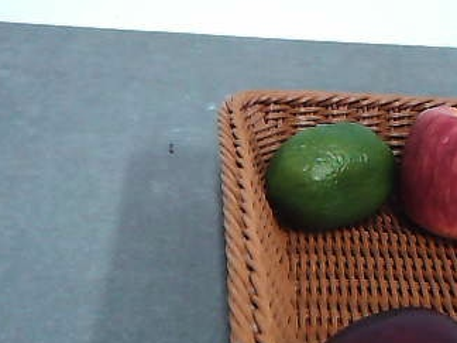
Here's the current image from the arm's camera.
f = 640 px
1. Does a 50 millimetres opening suffice to grasp the green fruit across its width?
No
2. At what distance from the camera does the green fruit appear (millimetres)? No need to be exact.
334
